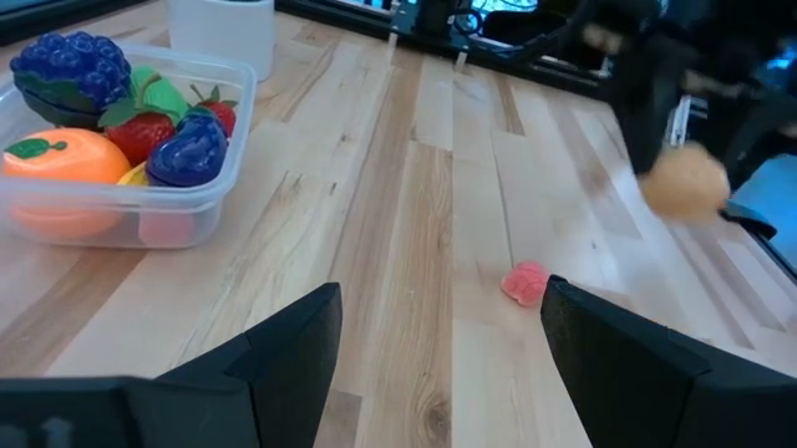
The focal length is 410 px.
In a straight line, is the tupperware more than 30cm from where the gripper's fingertips are? Return a boolean.
false
robot gripper, reach the red strawberry @ column 140, row 125: which vertical image direction?
up
in this photo, which way does the tupperware have to slide to end up at the small pink ball-shaped toy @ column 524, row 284: right or left?
right
hey, in this photo is the small pink ball-shaped toy on the left or right side of the red strawberry @ column 140, row 125?
right
Ignoring horizontal offset, is the red strawberry @ column 140, row 125 down or up from the small pink ball-shaped toy in the frame?
up
